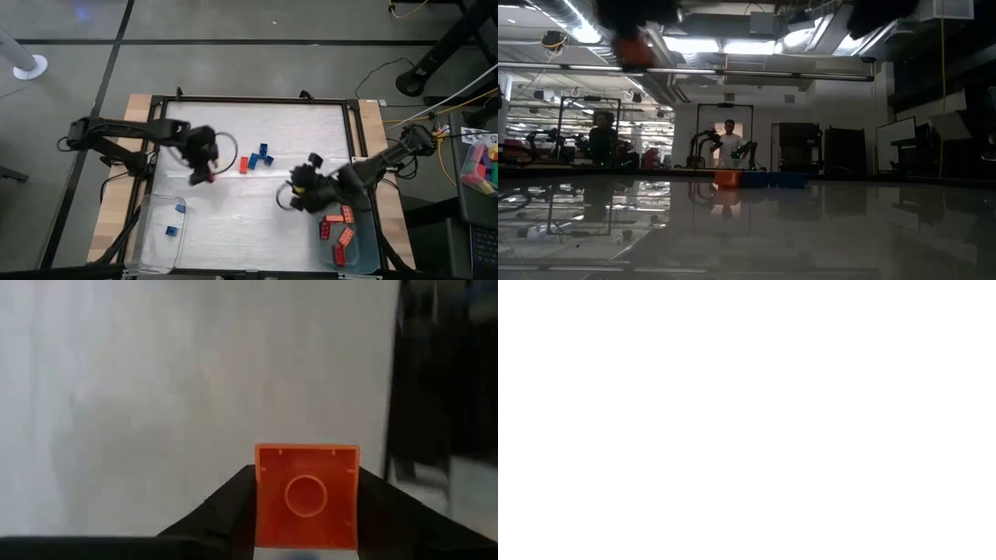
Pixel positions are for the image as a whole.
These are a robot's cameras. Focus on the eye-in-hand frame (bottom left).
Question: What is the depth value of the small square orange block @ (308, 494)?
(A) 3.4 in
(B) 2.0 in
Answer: A

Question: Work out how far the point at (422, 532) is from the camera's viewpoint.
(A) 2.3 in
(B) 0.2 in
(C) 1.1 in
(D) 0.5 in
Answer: A

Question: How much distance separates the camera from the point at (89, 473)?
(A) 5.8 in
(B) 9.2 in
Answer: B

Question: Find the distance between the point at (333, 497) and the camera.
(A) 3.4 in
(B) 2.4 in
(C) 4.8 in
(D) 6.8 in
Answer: A

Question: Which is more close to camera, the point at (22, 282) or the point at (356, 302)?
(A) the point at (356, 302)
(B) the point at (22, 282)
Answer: B

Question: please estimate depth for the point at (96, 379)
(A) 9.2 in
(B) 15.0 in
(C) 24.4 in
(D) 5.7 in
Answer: A

